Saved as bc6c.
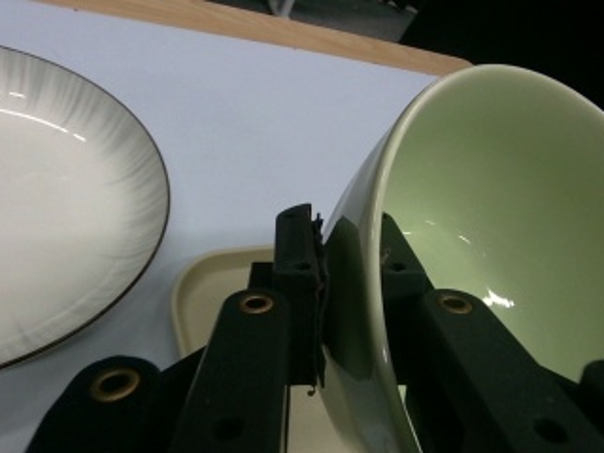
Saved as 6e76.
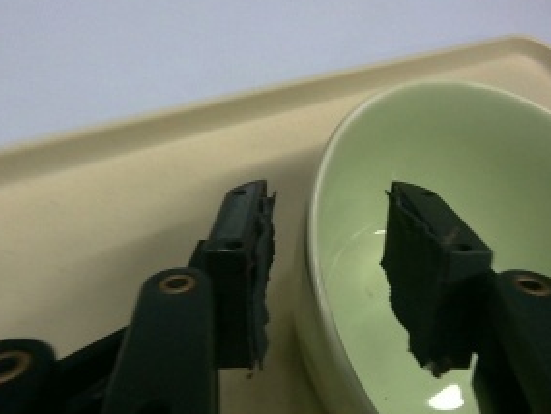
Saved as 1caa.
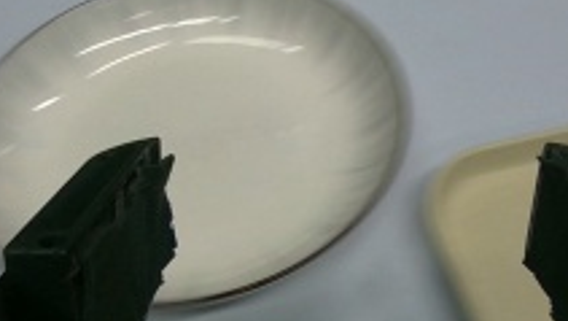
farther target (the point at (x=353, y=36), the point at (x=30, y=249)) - the point at (x=353, y=36)
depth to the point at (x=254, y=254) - 215 millimetres
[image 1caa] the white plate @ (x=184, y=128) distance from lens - 260 millimetres
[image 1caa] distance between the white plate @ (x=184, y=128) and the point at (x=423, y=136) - 106 millimetres
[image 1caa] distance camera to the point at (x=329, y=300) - 212 millimetres
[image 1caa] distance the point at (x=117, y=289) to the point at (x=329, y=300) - 143 millimetres
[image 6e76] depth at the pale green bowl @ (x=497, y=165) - 139 millimetres
